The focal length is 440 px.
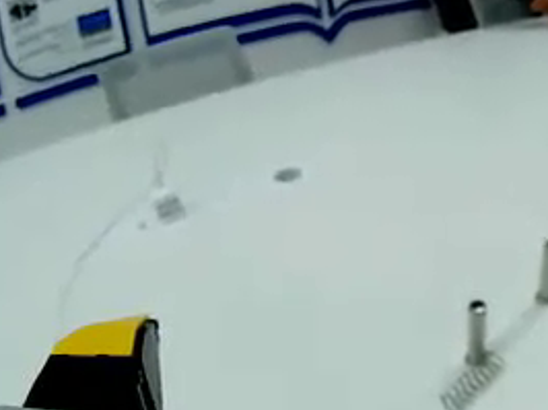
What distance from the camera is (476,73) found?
84.5cm

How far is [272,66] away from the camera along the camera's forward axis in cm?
229.5

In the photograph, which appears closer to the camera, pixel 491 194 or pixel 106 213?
pixel 491 194

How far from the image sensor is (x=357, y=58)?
1151 millimetres

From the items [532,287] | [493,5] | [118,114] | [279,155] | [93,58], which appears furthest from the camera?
[93,58]

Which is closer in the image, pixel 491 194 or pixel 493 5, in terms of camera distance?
pixel 491 194

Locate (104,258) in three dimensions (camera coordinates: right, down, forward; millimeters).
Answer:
(-214, 73, 516)

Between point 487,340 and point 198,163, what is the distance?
0.536 m

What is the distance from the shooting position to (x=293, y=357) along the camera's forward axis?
1.091ft

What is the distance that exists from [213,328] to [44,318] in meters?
0.210

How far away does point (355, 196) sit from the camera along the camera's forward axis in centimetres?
51.8

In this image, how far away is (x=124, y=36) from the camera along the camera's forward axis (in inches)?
78.13

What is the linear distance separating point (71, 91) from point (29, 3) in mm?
496

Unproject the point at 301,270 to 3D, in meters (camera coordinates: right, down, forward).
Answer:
(0.025, 0.064, 0.424)

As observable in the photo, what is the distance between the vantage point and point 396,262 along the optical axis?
0.397m

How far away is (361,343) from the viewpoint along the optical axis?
327 mm

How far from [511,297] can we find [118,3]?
2131 millimetres

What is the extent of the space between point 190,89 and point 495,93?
788mm

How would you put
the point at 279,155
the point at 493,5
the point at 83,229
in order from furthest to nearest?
the point at 493,5 → the point at 279,155 → the point at 83,229

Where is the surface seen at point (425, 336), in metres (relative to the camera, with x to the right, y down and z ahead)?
(0.110, 0.106, 0.314)

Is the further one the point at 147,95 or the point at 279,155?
the point at 147,95

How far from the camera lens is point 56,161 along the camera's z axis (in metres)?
0.885

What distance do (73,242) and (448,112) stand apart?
0.624 m
